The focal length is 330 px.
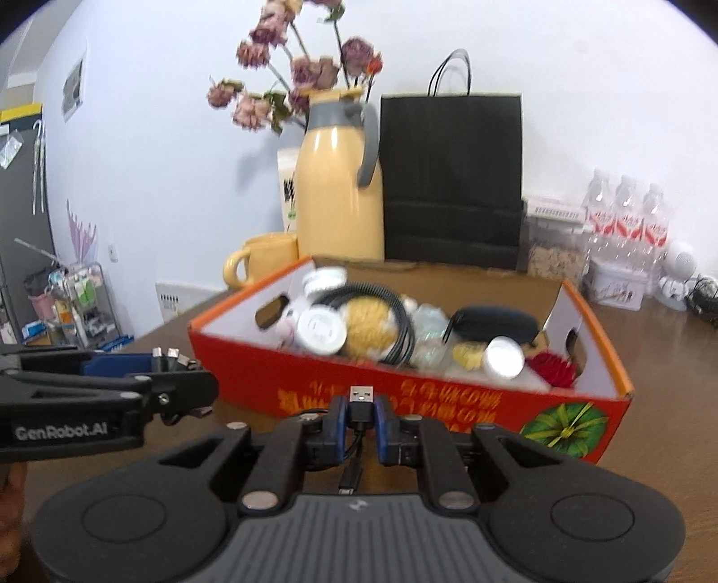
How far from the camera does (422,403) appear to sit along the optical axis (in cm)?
19.4

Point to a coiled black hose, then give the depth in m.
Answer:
(406, 324), 0.265 m

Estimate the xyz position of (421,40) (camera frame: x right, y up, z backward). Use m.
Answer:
(0.124, 0.576, -0.486)

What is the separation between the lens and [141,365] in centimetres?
16.8

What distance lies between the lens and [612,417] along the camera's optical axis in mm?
153

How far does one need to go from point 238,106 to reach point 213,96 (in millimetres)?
138

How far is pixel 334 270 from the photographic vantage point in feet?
0.93

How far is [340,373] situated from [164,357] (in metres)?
0.11

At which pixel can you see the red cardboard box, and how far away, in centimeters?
[448,395], 18.5 centimeters

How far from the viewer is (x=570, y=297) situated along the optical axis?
0.993 feet

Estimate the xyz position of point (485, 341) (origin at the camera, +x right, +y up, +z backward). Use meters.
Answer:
(0.094, -0.013, -0.236)

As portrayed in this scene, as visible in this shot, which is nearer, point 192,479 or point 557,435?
point 192,479

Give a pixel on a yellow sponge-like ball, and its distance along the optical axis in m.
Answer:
(366, 321), 0.275 m

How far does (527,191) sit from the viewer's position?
0.55 m

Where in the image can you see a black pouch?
[493,323]

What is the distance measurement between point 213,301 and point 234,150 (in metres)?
0.52

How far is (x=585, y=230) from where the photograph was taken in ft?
1.36

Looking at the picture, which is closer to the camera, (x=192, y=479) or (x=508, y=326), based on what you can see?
(x=192, y=479)

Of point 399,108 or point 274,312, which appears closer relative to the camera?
point 274,312

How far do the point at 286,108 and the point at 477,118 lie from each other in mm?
356

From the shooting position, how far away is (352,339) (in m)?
0.27
